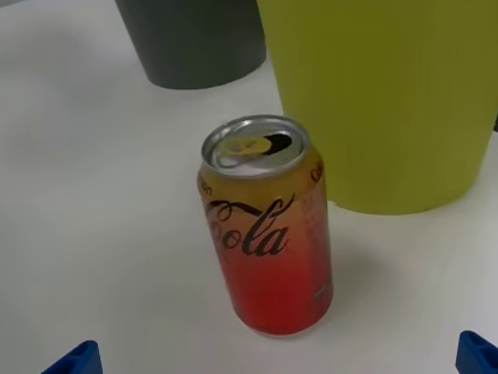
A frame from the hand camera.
30 mm: is the can at pixel (268, 226) wider than that? (Y/N)
Y
